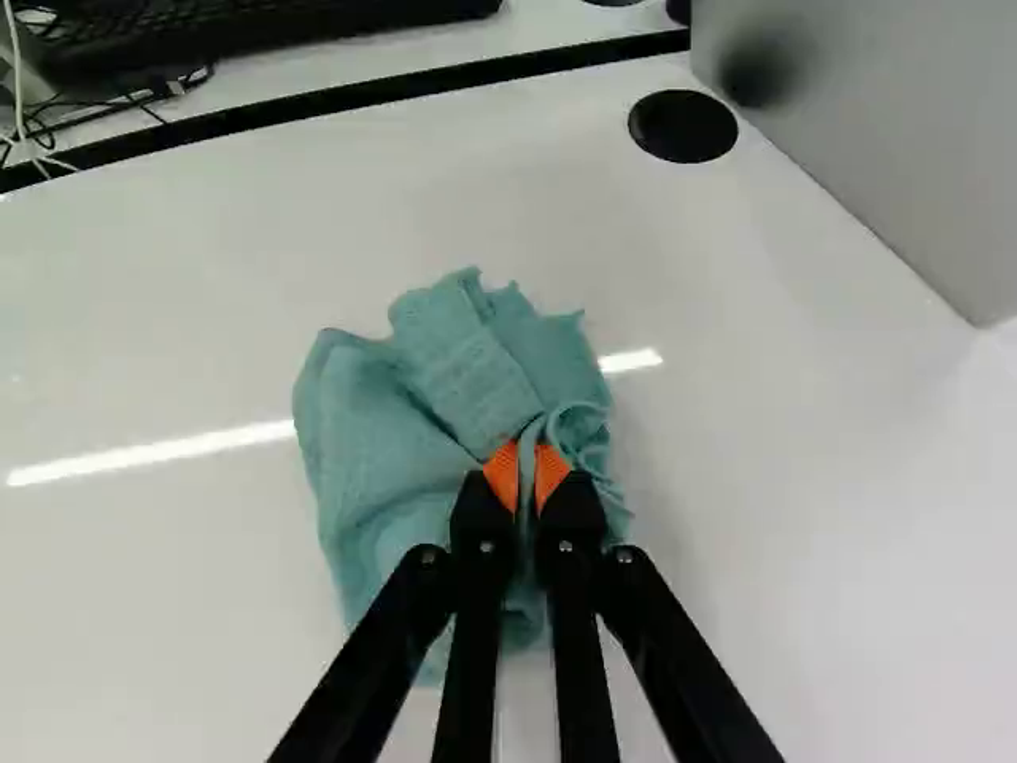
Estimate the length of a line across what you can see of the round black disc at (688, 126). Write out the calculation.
True size ≈ 9.0 cm
Opposite edges: (628, 126), (736, 126)
Apparent size = 736 - 628 = 108 px
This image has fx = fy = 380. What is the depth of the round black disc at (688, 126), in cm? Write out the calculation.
Distance = focal length × true size / apparent size = 380 × 9.0 / 108 = 31.7 cm
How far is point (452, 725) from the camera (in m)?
0.080
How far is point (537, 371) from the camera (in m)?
0.196
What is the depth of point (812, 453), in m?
0.214
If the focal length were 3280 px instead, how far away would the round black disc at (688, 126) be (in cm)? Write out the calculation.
Distance = focal length × true size / apparent size = 3280 × 9.0 / 108 = 273.3 cm
